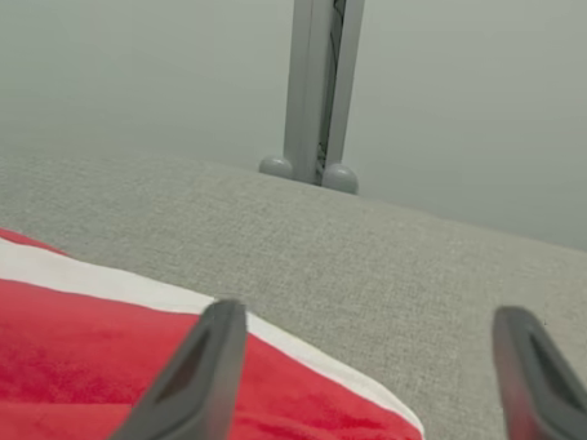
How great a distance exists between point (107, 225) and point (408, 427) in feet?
0.62

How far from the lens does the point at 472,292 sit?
295mm

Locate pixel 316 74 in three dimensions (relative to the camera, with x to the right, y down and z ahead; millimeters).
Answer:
(24, -147, 658)

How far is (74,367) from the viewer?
20.5cm

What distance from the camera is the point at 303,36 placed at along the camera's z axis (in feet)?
2.12

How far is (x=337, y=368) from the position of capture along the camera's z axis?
0.21 m

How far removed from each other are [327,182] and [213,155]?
131 mm

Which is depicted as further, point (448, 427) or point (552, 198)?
point (552, 198)

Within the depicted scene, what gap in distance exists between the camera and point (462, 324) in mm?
269

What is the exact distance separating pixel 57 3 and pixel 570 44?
20.58 inches

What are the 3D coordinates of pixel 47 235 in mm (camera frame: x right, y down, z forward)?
(-111, 8, 303)

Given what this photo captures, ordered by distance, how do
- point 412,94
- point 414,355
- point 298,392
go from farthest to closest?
1. point 412,94
2. point 414,355
3. point 298,392

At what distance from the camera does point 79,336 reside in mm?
213

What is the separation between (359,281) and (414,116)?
0.40 meters

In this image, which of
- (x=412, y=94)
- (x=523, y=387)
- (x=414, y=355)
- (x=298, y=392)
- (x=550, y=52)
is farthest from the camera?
(x=412, y=94)

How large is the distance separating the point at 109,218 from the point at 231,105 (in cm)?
39.5

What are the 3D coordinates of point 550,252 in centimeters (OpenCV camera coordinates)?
(14.8, 1.8, 34.9)

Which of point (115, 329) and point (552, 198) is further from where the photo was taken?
point (552, 198)

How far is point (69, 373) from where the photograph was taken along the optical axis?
205mm

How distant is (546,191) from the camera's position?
0.64 meters

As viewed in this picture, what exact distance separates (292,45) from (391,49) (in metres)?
0.10

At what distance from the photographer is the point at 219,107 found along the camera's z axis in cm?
70.5

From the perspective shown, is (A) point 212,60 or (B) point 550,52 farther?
(A) point 212,60
